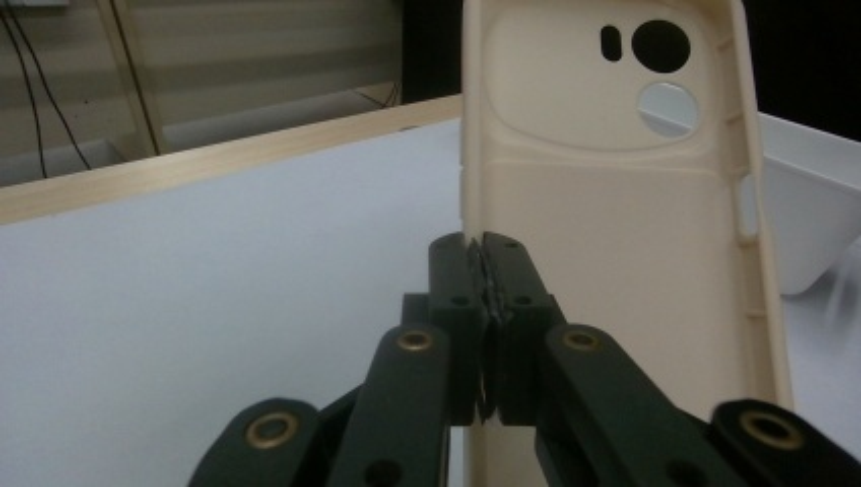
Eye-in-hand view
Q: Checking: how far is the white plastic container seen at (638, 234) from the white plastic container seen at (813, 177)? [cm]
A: Approximately 23.9 cm.
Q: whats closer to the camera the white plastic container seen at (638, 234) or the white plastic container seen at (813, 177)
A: That would be the white plastic container seen at (638, 234).
